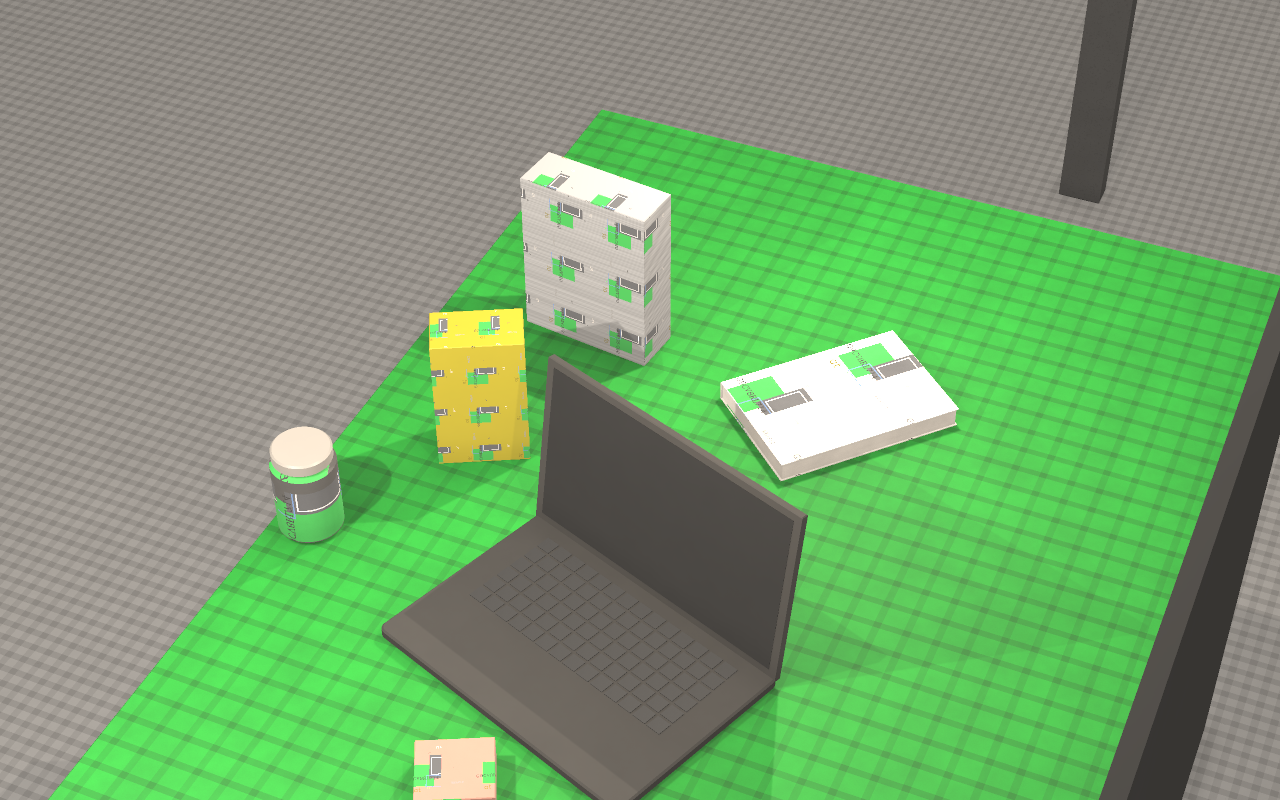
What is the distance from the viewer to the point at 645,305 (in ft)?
7.97

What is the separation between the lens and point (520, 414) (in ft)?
7.63

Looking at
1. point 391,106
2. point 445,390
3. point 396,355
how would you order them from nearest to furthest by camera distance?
point 445,390, point 396,355, point 391,106

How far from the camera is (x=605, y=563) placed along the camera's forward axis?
87.99 inches

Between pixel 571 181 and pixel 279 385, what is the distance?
56.55 inches

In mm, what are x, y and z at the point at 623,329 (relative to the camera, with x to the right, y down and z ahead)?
(-19, -80, 2467)

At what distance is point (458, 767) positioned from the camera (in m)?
2.02

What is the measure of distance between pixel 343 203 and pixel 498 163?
0.31m

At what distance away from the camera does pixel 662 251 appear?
2419 mm

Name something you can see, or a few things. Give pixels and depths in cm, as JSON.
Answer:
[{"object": "jar", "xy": [306, 485], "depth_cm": 221.4}, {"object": "book", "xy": [837, 404], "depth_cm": 239.9}]

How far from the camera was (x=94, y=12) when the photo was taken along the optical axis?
4622 mm

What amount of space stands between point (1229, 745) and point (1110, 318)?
0.88m

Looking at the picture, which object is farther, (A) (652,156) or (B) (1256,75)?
(B) (1256,75)

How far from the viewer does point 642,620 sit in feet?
7.14

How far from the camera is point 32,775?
3.09 meters

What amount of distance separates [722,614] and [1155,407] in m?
0.61

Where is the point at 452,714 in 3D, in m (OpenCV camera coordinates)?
(-0.180, 0.302, 2.101)

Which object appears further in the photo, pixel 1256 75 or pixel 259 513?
pixel 1256 75
